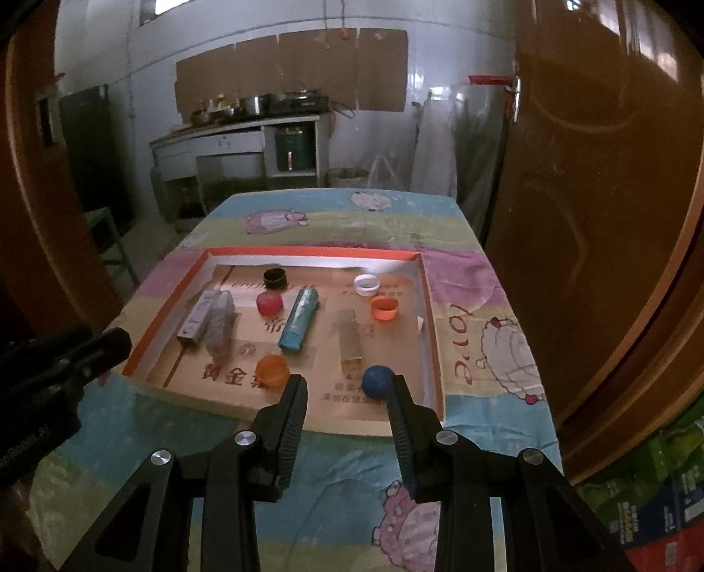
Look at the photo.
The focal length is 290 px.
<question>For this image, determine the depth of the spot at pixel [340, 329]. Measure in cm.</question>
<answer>27.2 cm</answer>
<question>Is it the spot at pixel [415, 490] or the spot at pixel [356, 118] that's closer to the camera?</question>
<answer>the spot at pixel [415, 490]</answer>
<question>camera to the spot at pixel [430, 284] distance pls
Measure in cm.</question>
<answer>36.5 cm</answer>
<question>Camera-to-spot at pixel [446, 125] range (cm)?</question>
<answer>118.1 cm</answer>
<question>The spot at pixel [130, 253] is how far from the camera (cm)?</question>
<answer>173.3 cm</answer>
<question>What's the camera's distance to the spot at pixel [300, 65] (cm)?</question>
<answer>159.3 cm</answer>
